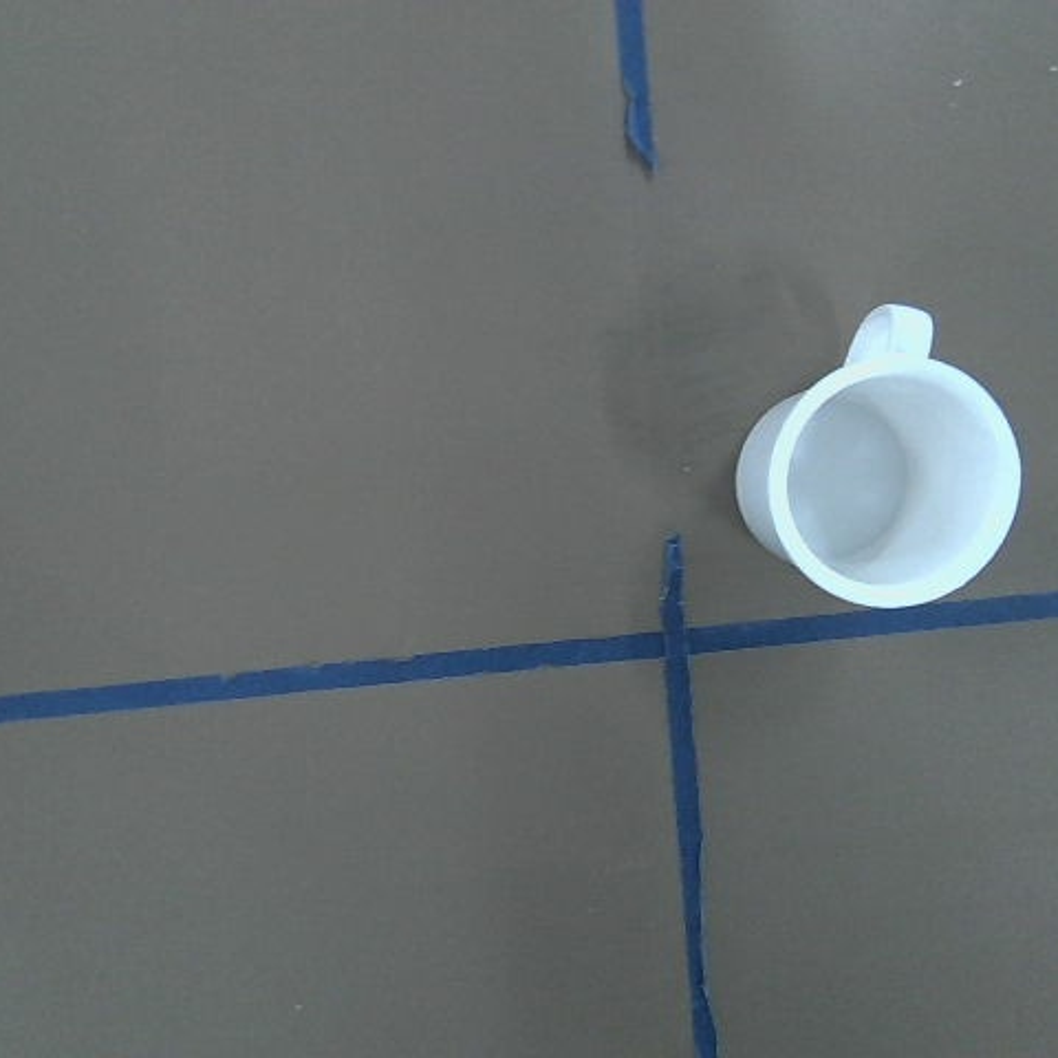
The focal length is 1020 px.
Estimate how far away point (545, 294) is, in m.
0.377
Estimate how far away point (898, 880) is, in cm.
39.0
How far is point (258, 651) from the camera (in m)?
0.382
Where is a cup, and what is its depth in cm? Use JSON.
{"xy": [878, 483], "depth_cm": 37.5}
